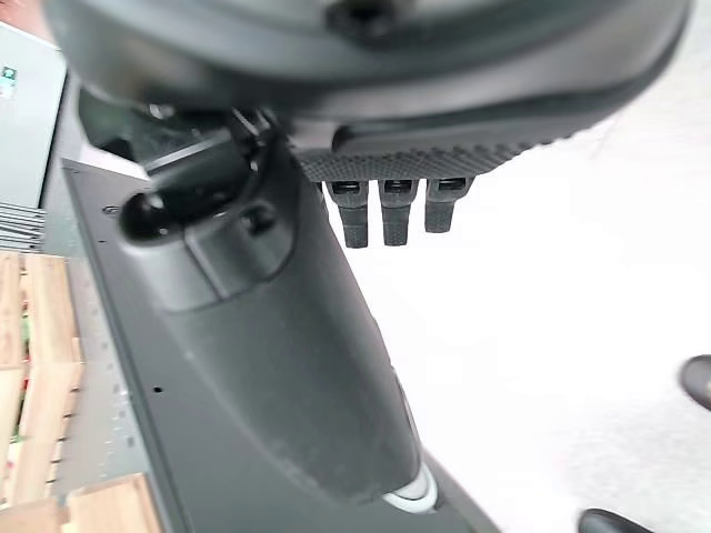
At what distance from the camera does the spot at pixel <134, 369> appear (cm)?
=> 50.1 cm.
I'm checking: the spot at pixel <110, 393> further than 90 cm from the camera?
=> No.
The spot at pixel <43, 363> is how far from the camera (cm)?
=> 58.0 cm.
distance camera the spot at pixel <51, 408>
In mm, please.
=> 557 mm.
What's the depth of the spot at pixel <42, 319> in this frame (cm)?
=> 65.3 cm.
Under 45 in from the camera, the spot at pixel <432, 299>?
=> Yes.
